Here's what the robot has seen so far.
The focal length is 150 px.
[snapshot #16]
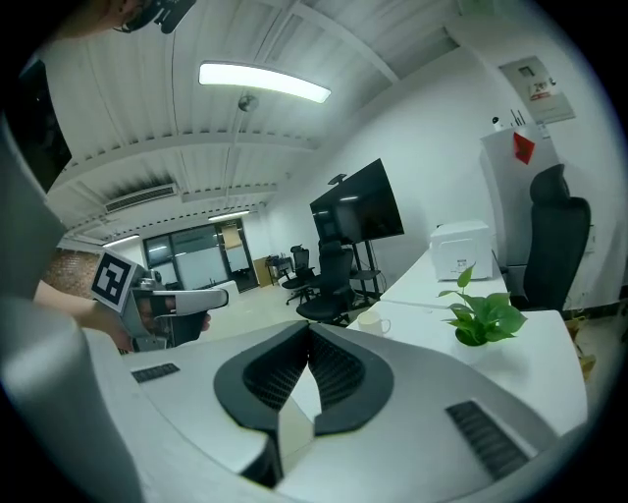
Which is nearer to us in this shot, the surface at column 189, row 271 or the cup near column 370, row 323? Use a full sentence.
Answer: Looking at the surface at column 189, row 271 and the cup near column 370, row 323, the camera sits closer to the cup near column 370, row 323.
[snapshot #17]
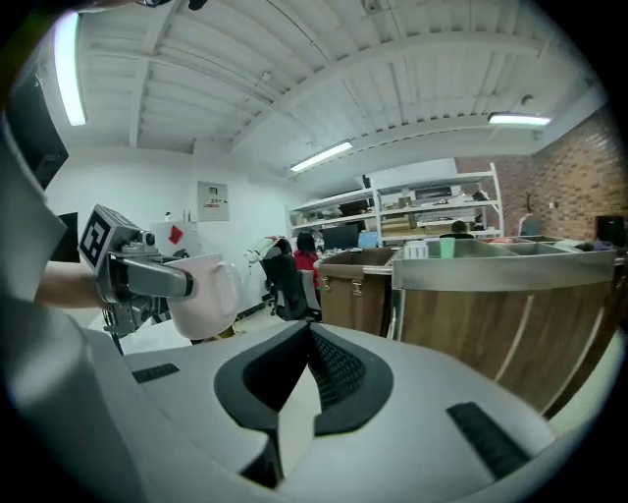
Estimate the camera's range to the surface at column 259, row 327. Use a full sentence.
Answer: The surface at column 259, row 327 appears at a camera distance of 1.90 meters.
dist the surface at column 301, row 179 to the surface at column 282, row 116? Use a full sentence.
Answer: Between the surface at column 301, row 179 and the surface at column 282, row 116, the distance is 2.07 meters.
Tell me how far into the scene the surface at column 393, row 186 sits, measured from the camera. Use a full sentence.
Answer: From the lens, the surface at column 393, row 186 is about 2.09 meters away.
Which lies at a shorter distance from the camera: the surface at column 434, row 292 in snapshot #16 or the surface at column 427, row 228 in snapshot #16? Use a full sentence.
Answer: Weighing the surface at column 434, row 292 in snapshot #16 against the surface at column 427, row 228 in snapshot #16 for camera distance, the nearer is the surface at column 434, row 292 in snapshot #16.
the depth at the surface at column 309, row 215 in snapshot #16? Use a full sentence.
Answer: The distance from the camera to the surface at column 309, row 215 in snapshot #16 is 2.97 meters.
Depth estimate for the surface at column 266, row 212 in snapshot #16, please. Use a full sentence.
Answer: The range from the camera to the surface at column 266, row 212 in snapshot #16 is 4.86 meters.
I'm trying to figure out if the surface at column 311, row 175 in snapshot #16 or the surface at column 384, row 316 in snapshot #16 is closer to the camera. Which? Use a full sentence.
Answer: Comparing the surface at column 311, row 175 in snapshot #16 and the surface at column 384, row 316 in snapshot #16, the smaller distance from the camera belongs to the surface at column 384, row 316 in snapshot #16.
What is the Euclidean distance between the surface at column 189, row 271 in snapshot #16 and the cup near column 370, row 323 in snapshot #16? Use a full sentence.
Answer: The real-world distance between the surface at column 189, row 271 in snapshot #16 and the cup near column 370, row 323 in snapshot #16 is approximately 5.38 meters.
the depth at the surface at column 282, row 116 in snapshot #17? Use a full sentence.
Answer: The estimated depth of the surface at column 282, row 116 in snapshot #17 from the camera is 1.59 meters.
